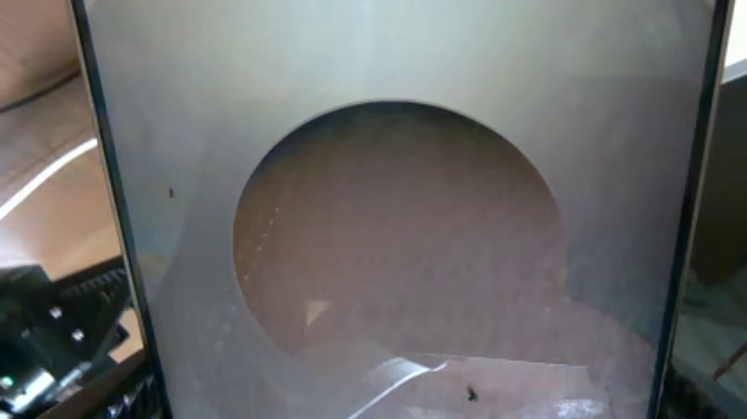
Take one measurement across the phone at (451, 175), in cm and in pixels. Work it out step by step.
Physical span ~ 8.5 cm
Edges: (108, 175), (698, 175)
Span in pixels = 698 - 108 = 590 px
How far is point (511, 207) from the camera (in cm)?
8.4
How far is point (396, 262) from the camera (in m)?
0.088
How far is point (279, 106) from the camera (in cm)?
8.0
